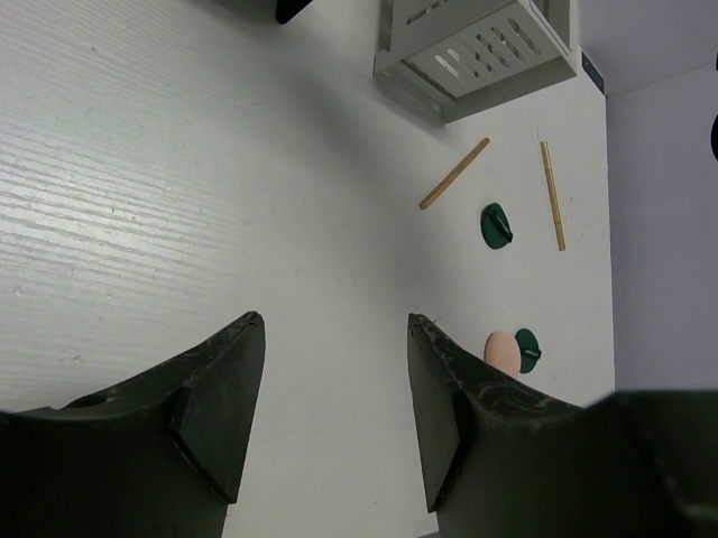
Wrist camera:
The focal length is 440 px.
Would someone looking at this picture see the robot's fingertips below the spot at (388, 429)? no
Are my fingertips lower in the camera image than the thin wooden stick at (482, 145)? yes
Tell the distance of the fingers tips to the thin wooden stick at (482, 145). ~407 millimetres
